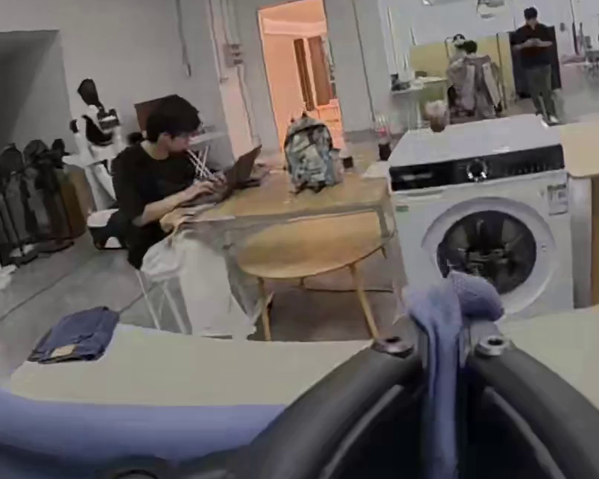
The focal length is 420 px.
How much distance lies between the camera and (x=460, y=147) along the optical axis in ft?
4.42

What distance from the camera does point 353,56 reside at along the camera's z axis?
586.4 cm

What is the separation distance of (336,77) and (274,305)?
4625 millimetres

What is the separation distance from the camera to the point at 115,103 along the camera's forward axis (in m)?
5.21

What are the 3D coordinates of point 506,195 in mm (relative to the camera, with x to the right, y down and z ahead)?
(653, -125, 1228)

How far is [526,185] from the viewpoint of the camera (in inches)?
46.92

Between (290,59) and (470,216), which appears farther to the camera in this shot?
(290,59)

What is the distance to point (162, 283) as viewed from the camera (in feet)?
6.52

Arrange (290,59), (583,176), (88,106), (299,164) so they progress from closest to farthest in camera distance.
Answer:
(583,176) < (299,164) < (88,106) < (290,59)

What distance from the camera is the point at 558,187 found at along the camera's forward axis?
1158 mm

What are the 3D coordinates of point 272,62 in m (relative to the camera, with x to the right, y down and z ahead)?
(-0.551, -2.816, 6.597)

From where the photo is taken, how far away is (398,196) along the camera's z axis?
1.36 meters

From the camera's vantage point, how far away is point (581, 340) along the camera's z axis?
728mm

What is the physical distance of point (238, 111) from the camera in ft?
21.00

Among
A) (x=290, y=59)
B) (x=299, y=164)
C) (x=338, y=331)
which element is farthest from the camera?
(x=290, y=59)

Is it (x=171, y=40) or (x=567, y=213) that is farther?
(x=171, y=40)

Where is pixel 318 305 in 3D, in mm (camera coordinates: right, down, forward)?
(93, 357, 2342)

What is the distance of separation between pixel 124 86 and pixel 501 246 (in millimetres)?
5407

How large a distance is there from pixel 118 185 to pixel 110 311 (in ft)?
2.38

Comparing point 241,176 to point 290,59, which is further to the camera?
point 290,59

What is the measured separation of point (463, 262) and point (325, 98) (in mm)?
5914

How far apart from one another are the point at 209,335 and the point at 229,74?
5243 mm

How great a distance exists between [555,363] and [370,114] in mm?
5814
